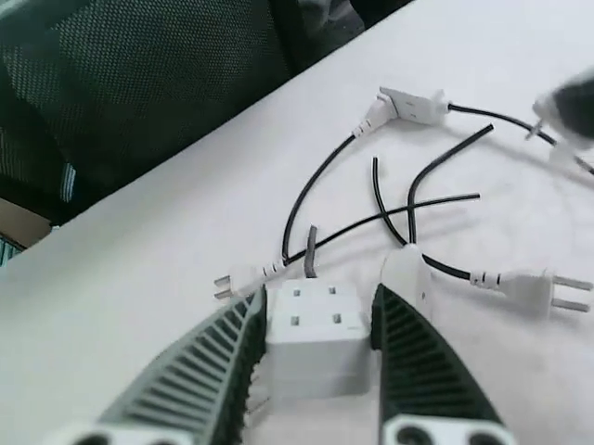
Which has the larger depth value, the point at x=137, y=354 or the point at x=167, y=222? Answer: It would be the point at x=167, y=222.
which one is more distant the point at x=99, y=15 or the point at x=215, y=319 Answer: The point at x=99, y=15 is farther.
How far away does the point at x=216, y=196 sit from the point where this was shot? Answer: Estimated at 31.2 cm.
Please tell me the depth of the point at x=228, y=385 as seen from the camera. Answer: Maybe 9.1 cm.
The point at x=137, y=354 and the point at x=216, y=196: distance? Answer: Close to 12.0 cm.
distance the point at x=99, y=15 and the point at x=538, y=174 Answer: About 34.1 cm apart.
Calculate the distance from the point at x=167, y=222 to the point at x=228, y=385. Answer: 24.2 cm or so.
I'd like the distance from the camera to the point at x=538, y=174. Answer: Its depth is about 23.4 cm.
